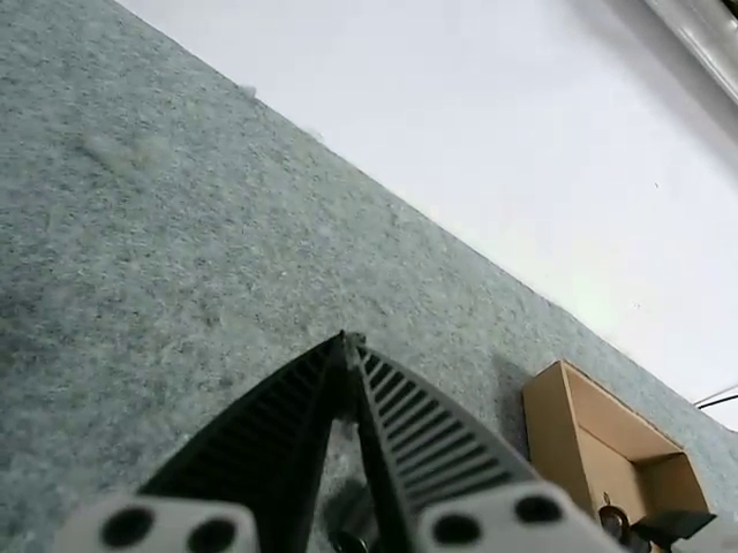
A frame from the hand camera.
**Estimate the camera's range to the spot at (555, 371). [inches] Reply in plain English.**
Along the camera's viewing axis, the spot at (555, 371) is 14.9 inches out.

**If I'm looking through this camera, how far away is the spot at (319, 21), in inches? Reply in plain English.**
In camera coordinates, the spot at (319, 21) has a depth of 15.3 inches.

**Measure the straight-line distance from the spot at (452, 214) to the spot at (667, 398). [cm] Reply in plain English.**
Straight-line distance, the spot at (452, 214) to the spot at (667, 398): 34.8 centimeters.

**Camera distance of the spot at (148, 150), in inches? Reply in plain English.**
Relative to the camera, the spot at (148, 150) sits at a depth of 12.0 inches.

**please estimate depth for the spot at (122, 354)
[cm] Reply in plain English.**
From where the picture was taken, the spot at (122, 354) is about 21.6 centimeters away.

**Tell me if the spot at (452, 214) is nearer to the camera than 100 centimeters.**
Yes.

